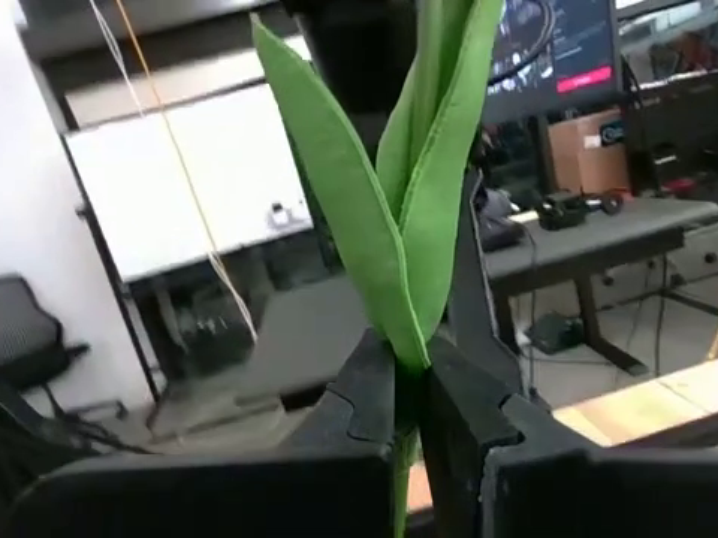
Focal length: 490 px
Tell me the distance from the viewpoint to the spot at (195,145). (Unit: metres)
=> 2.747 metres.
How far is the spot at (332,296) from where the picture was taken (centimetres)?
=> 106.8 centimetres.
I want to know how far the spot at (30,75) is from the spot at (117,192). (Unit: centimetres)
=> 80.3 centimetres.
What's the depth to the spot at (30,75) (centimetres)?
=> 271.2 centimetres.
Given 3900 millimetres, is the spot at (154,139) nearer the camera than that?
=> Yes.
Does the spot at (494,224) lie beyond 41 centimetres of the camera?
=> Yes.
